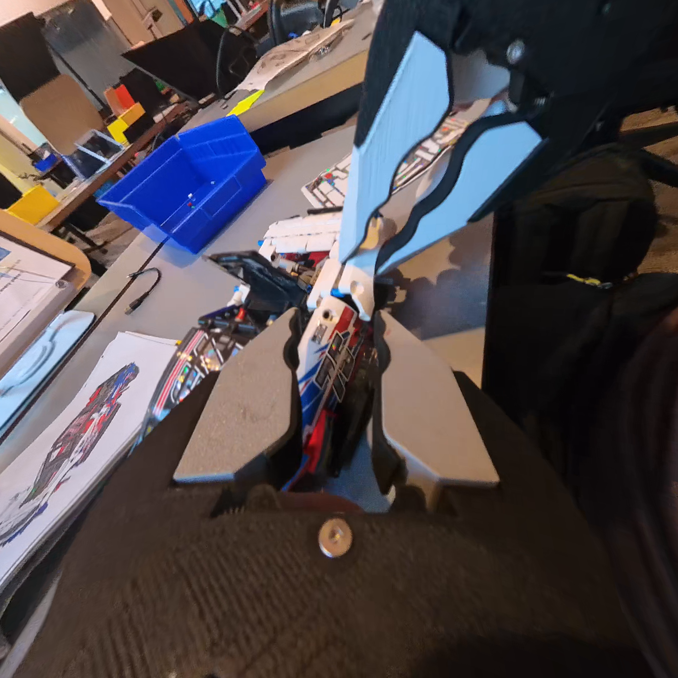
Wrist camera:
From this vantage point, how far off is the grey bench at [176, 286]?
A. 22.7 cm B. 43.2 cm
B

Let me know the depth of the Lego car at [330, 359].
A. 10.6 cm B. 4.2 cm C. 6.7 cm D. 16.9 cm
D

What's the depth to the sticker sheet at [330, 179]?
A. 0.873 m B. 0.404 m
B

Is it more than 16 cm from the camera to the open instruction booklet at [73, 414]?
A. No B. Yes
B

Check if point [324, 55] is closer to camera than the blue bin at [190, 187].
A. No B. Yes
B

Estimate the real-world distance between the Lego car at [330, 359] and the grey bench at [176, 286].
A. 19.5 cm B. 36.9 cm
B

